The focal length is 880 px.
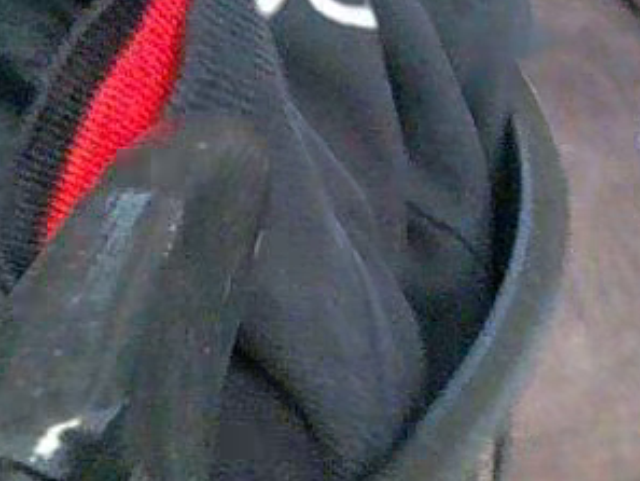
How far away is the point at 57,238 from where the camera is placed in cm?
7.0

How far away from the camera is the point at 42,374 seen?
0.061 metres

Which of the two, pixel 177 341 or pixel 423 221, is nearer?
pixel 177 341

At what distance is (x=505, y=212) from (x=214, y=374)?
0.467 feet

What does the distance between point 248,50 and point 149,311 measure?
0.065m

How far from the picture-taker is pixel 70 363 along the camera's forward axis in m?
0.062

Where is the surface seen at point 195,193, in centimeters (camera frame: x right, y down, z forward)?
(-1.0, -0.4, 7.4)

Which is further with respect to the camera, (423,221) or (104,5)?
(423,221)

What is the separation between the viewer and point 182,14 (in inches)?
4.49

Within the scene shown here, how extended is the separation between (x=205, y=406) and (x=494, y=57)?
6.65 inches

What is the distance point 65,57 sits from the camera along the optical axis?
0.360ft

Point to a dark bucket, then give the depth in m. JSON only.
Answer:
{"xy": [507, 315], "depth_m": 0.174}

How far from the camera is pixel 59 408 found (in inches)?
2.36

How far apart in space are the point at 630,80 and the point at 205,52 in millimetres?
732

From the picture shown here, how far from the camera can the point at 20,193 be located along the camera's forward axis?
110mm

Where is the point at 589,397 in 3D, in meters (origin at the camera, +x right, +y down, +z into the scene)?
(0.186, 0.108, 0.613)

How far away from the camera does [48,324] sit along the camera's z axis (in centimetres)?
6.4
